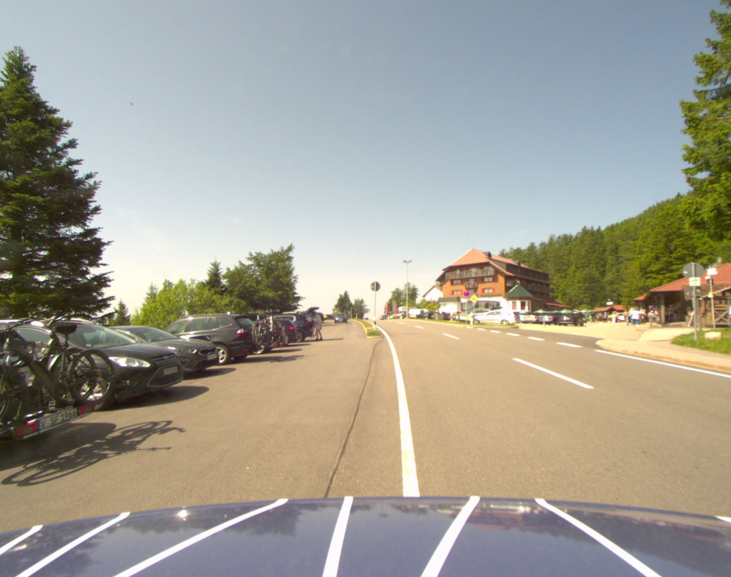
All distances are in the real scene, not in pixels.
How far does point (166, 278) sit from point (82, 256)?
153ft

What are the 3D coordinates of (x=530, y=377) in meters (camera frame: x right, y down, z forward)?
(3.87, 2.12, 8.88)

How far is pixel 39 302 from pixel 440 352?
1357cm

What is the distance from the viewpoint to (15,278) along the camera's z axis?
508 inches

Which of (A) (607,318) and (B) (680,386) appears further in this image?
(A) (607,318)

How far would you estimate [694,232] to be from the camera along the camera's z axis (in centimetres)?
1586

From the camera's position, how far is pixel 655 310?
42833 mm

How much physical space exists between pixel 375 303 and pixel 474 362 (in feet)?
39.1

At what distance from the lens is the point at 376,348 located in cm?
1639

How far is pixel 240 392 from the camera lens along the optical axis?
7.65 m

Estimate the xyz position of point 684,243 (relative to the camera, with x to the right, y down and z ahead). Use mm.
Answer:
(57485, -7902, 71034)

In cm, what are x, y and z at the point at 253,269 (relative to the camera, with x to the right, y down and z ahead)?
(-1255, -205, 4087)

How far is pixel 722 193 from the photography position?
47.4ft

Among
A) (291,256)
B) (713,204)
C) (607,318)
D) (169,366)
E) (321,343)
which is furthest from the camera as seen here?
(607,318)

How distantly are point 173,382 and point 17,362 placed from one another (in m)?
3.21

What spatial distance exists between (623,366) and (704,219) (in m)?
9.11

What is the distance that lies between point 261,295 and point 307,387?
32.2 m

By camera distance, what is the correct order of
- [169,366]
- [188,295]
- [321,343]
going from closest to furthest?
1. [169,366]
2. [321,343]
3. [188,295]

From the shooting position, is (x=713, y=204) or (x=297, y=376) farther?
(x=713, y=204)

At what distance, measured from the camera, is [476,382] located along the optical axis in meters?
8.28

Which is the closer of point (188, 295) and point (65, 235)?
point (65, 235)

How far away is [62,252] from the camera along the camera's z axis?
12585 millimetres

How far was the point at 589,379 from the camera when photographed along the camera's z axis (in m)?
8.52
